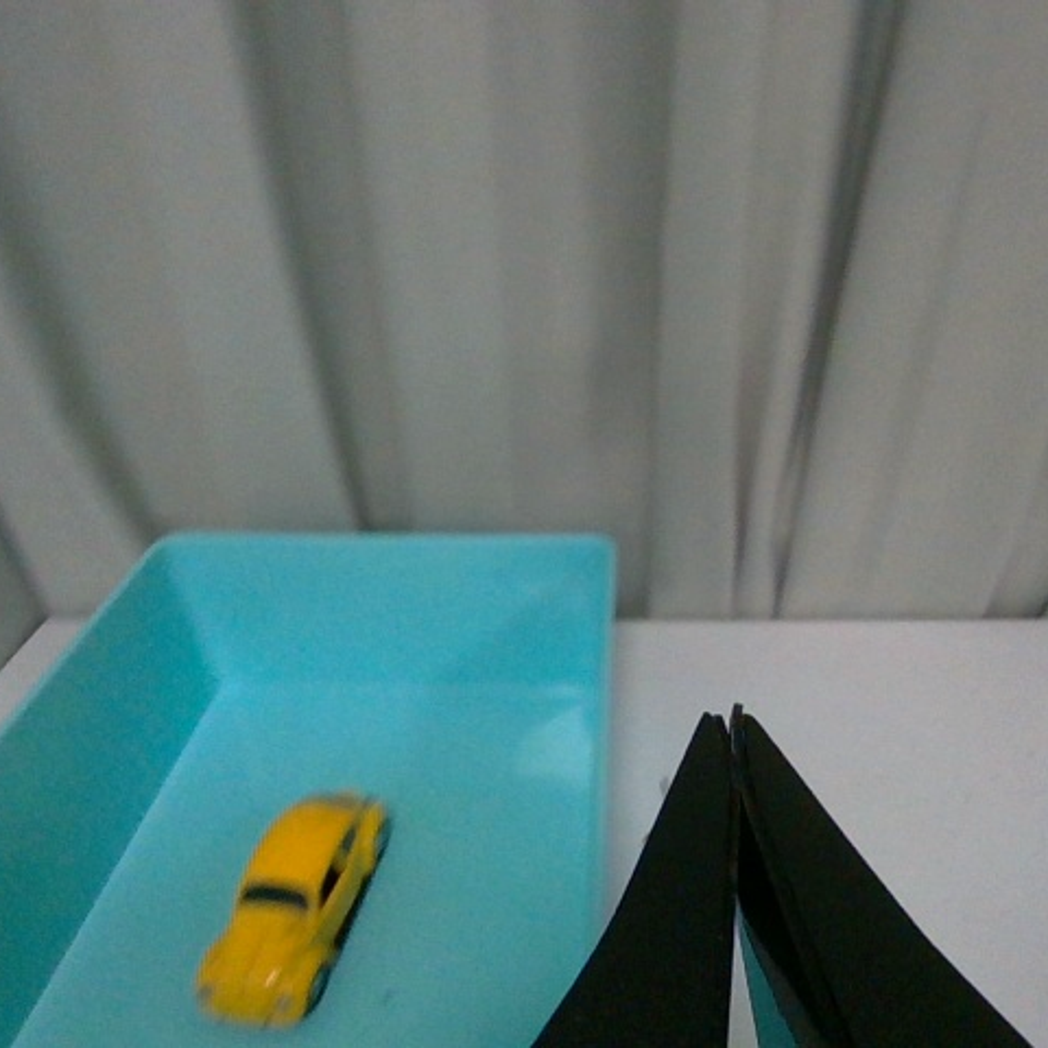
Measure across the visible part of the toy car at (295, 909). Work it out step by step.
Real span ≈ 4.7 cm
Edge pixels: (241, 883), (344, 932)
Apparent span = √((344 − 241)² + (932 − 883)²) = 114 px
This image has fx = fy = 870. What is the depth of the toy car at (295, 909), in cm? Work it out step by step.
Distance = focal length × real span ÷ apparent span = 870 × 4.7 ÷ 114 = 35.9 cm
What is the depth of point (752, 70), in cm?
35.6
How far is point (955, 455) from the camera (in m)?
0.475
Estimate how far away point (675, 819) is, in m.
0.079
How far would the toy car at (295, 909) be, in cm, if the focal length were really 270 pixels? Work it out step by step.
Distance = focal length × real span ÷ apparent span = 270 × 4.7 ÷ 114 = 11.1 cm
